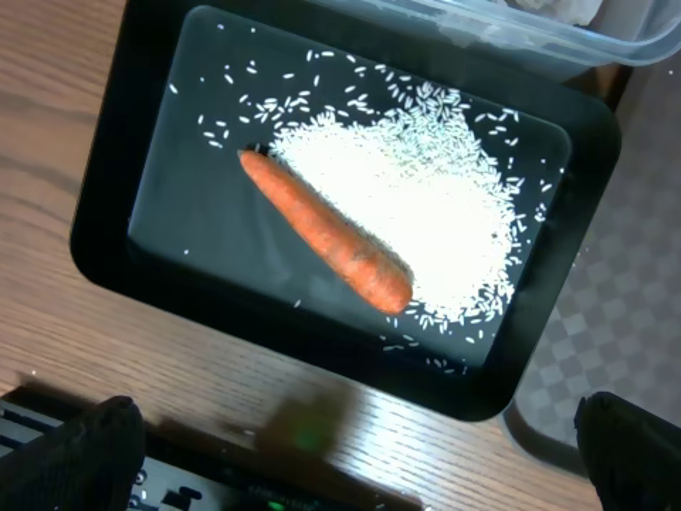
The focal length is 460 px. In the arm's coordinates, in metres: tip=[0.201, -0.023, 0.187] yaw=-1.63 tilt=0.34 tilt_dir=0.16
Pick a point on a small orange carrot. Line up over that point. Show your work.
Small orange carrot: pixel (324, 254)
Going straight down, the gripper lands at: (376, 278)
Error right in the image ≈ -0.032 m
Error up in the image ≈ 0.012 m
Image right, in the arm's axes = (cos(yaw), sin(yaw)) = (cos(-1.63), sin(-1.63)) = (-0.059, -0.998)
Image up, in the arm's axes = (-sin(yaw), cos(yaw)) = (0.998, -0.059)
Move = error right * image right + error up * image up = -0.032 * (-0.059, -0.998) + 0.012 * (0.998, -0.059) = (0.014, 0.031) m
Target = tip + move = (0.201, -0.023) + (0.014, 0.031) = (0.215, 0.008) m
Distance to move = sqrt(0.014^2 + 0.031^2) = 0.034 m
Lined up before moving (within 0.02 m)? 0.034 >= 0.02, so no
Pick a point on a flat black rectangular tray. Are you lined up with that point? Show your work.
Flat black rectangular tray: pixel (112, 199)
Going straight down, the gripper lands at: (376, 278)
Error right in the image ≈ -0.165 m
Error up in the image ≈ 0.042 m
Image right, in the arm's axes = (cos(yaw), sin(yaw)) = (cos(-1.63), sin(-1.63)) = (-0.059, -0.998)
Image up, in the arm's axes = (-sin(yaw), cos(yaw)) = (0.998, -0.059)
Move = error right * image right + error up * image up = -0.165 * (-0.059, -0.998) + 0.042 * (0.998, -0.059) = (0.052, 0.162) m
Target = tip + move = (0.201, -0.023) + (0.052, 0.162) = (0.253, 0.139) m
Distance to move = sqrt(0.052^2 + 0.162^2) = 0.170 m
Lined up (within 0.02 m)? 0.170 >= 0.02, so no
